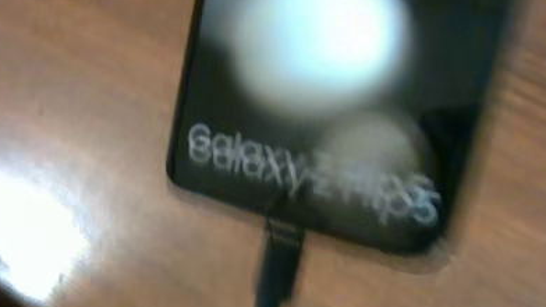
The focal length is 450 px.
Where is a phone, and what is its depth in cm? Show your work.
Position in the image: (350, 25)
Edges: (193, 20), (483, 101)
Size in pixels = √((483 − 193)² + (101 − 20)²) = 301 px
Actual size ≈ 6.8 cm
Depth = focal length × actual size / size in pixels = 450 × 6.8 / 301 = 10.2 cm
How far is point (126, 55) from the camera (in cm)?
39.3
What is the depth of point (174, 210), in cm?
35.7
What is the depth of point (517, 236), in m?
0.28
